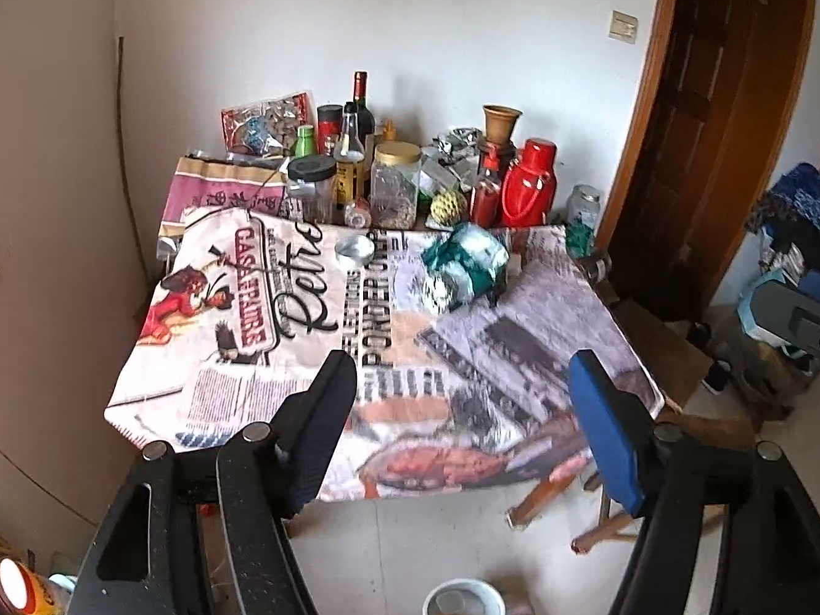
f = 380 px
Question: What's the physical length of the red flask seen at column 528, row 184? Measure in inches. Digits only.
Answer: 6.6

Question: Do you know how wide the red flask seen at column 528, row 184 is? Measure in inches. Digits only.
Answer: 4.0

